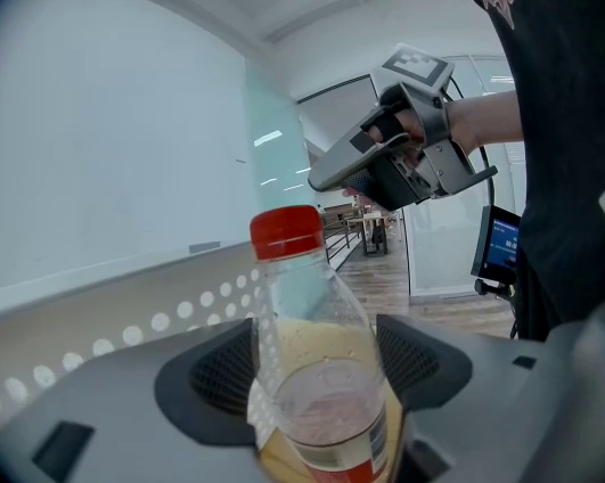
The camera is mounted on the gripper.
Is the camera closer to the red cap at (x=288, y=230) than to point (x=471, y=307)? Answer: yes
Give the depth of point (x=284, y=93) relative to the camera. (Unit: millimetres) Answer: 1531 millimetres
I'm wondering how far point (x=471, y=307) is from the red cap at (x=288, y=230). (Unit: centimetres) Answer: 183.0 centimetres
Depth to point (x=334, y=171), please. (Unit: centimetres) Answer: 15.5 centimetres
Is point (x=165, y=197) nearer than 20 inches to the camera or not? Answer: no
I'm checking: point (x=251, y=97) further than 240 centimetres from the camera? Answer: no
